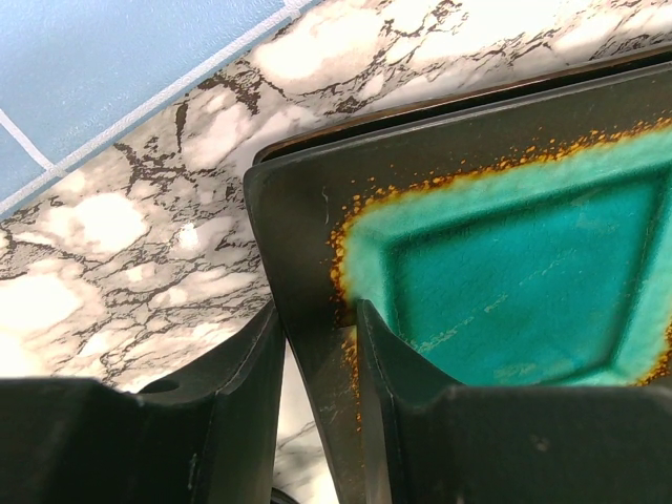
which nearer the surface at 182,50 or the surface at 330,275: the surface at 182,50
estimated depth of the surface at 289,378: 7.9 inches
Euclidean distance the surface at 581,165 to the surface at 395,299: 3.3 inches
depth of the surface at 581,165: 5.8 inches
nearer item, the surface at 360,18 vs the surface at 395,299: the surface at 360,18
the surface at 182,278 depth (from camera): 6.2 inches
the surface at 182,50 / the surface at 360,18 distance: 2.1 inches
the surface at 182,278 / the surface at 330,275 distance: 2.3 inches
